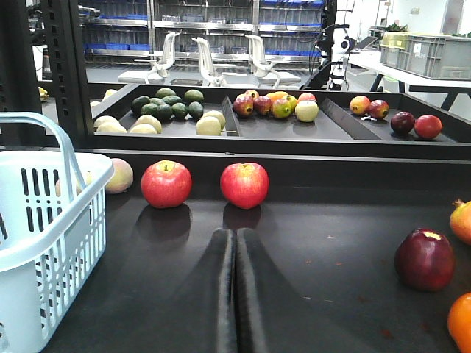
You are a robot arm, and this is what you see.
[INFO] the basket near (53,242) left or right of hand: left
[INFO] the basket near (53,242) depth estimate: 36 centimeters
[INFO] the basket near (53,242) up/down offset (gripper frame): down 13 centimeters
